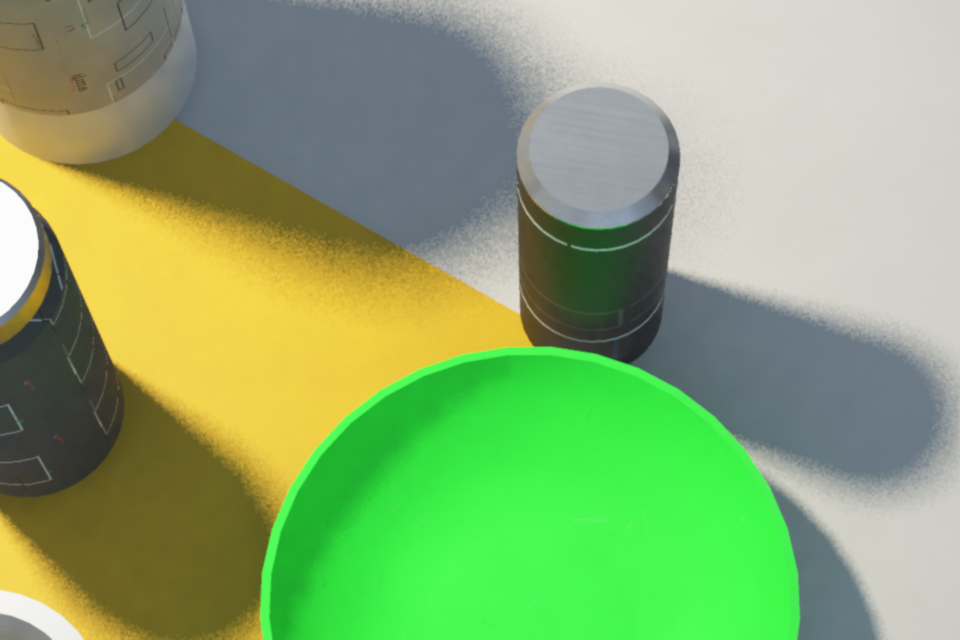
- breadth of the can at column 595, row 219: 2.0 inches
